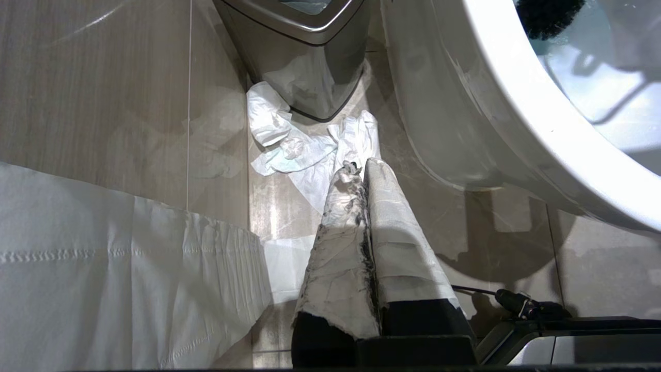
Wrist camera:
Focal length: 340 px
What's the camera depth reading for the spot at pixel (x=278, y=96)?
(a) 27.1 cm (b) 58.5 cm

(b) 58.5 cm

Give me the depth of the spot at pixel (x=100, y=74).
(a) 28.1 cm (b) 47.9 cm (c) 81.5 cm

(a) 28.1 cm

Tell me the distance from the camera to the spot at pixel (x=591, y=143).
(a) 32.7 cm (b) 50.2 cm (c) 13.8 cm (d) 21.2 cm

(d) 21.2 cm

What's the as-the-crow-flies distance from the spot at pixel (x=525, y=222) to the spot at pixel (x=445, y=203)?
(a) 16.4 cm (b) 8.9 cm

(a) 16.4 cm

